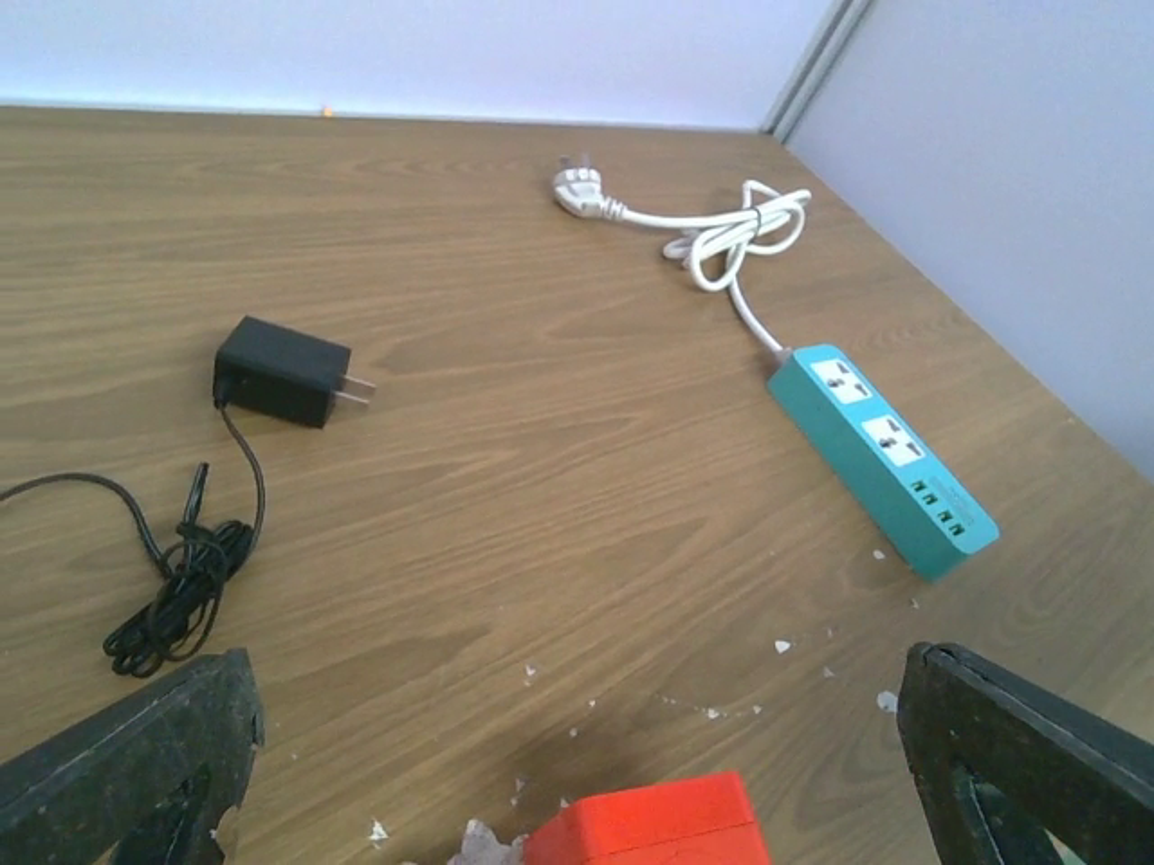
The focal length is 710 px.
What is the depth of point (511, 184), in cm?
51.4
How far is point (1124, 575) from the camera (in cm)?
48.3
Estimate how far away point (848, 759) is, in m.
0.311
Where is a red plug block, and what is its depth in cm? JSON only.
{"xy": [695, 820], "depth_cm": 20.9}
